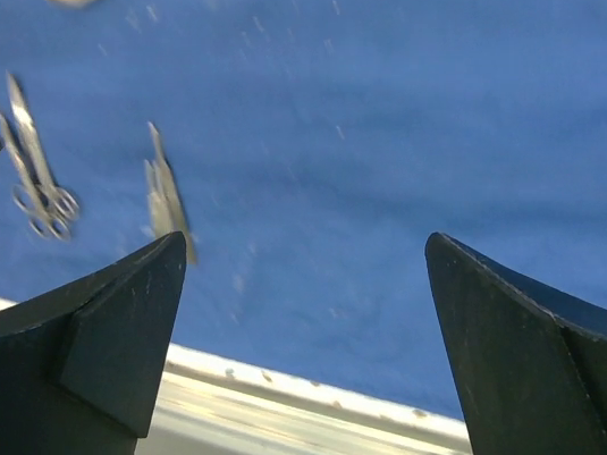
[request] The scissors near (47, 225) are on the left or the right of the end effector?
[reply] left
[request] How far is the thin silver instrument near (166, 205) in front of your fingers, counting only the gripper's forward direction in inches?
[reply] 5.9
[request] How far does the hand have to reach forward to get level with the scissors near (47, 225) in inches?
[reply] 6.8
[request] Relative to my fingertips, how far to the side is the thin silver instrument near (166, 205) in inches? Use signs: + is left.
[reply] 4.8
